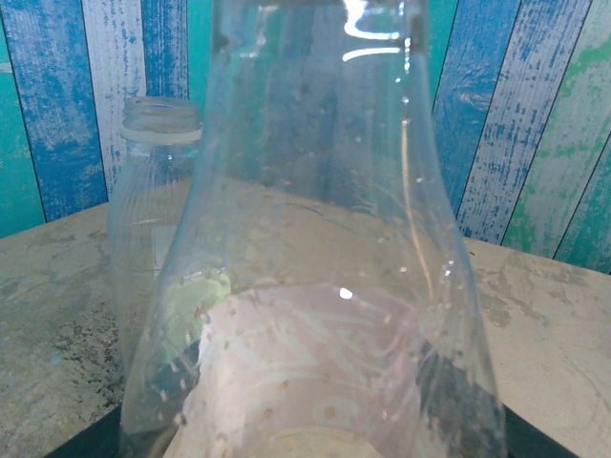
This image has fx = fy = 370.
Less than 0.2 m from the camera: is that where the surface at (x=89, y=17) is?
nope
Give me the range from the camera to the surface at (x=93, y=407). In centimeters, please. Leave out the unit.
24.7
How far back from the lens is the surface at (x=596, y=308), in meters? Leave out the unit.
0.436
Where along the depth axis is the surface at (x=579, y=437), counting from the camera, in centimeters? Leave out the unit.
27.2
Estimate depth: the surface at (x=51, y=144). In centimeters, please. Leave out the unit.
46.6
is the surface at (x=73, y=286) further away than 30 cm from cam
yep
